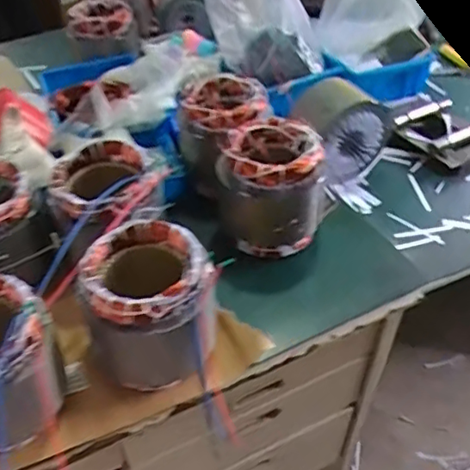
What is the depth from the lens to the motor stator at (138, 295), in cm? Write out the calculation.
Opposite edges: (146, 220), (146, 391)
Actual size across the line of sight ≈ 20.4 cm
Size in pixels = 391 − 220 = 171 px
Focal length ≈ 560 px
Distance = focal length × actual size ÷ size in pixels = 560 × 20.4 ÷ 171 = 66.8 cm
